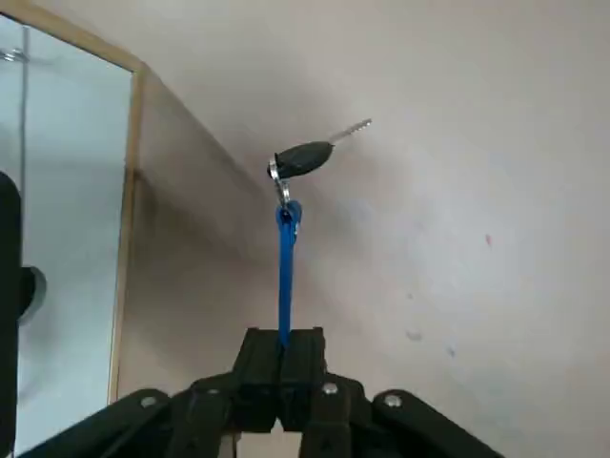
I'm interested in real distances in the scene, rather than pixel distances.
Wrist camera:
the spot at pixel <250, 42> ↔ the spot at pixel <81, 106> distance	0.136 m
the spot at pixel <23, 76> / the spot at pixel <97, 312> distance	0.191 m
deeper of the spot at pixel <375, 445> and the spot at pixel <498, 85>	the spot at pixel <498, 85>
